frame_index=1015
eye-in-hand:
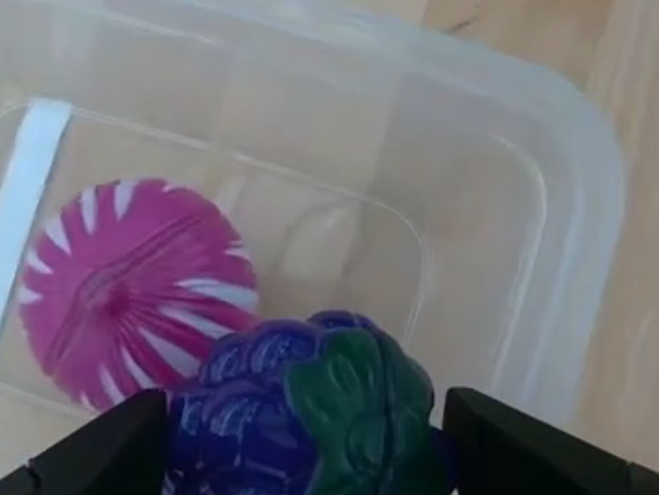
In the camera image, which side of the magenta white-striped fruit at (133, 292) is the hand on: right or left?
Right
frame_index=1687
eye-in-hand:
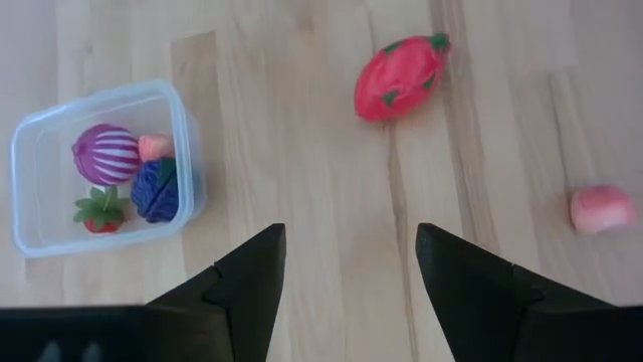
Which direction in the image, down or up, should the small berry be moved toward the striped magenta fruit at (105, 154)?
Up
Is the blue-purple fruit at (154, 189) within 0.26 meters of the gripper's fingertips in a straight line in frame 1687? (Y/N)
Y
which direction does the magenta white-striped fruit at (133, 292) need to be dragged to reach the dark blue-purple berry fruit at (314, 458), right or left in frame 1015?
Right
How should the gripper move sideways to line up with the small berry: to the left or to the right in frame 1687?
Left
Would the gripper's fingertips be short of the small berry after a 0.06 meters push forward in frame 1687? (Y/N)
Y
